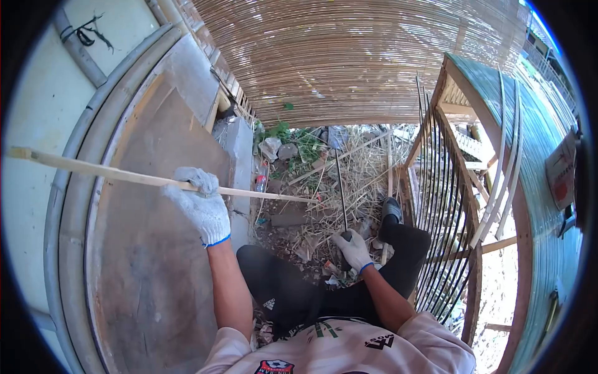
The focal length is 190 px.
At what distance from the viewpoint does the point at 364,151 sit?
117.5cm

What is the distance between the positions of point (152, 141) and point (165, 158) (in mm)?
75

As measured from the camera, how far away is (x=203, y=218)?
27.4 centimetres

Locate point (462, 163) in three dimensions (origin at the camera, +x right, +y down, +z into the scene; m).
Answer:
(0.572, -0.071, 0.471)

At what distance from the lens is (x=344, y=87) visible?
1367 mm

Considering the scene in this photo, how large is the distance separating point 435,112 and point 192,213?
0.867m

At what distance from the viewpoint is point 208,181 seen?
30.7 cm

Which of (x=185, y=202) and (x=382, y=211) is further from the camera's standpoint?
(x=382, y=211)

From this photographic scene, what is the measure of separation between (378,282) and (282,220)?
729 millimetres

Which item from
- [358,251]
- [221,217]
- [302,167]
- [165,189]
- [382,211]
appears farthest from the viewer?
[302,167]

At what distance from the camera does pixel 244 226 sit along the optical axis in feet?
3.196

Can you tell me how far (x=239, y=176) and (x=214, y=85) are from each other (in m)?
0.521

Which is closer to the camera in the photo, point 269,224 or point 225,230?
point 225,230

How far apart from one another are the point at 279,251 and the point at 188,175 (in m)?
0.853

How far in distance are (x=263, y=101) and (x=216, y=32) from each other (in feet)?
2.431

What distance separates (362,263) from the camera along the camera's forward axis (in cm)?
47.8

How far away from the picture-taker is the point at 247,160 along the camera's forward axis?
1.128 metres

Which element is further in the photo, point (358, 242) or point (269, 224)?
point (269, 224)

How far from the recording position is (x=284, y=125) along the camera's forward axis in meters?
1.196

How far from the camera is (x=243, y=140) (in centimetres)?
110.2

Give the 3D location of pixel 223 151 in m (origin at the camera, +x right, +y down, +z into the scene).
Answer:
(-0.373, -0.166, 0.925)

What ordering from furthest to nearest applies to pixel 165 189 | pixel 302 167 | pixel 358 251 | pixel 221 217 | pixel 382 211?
pixel 302 167, pixel 382 211, pixel 358 251, pixel 221 217, pixel 165 189

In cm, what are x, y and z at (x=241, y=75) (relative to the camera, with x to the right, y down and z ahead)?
(-41.5, -82.2, 123.3)
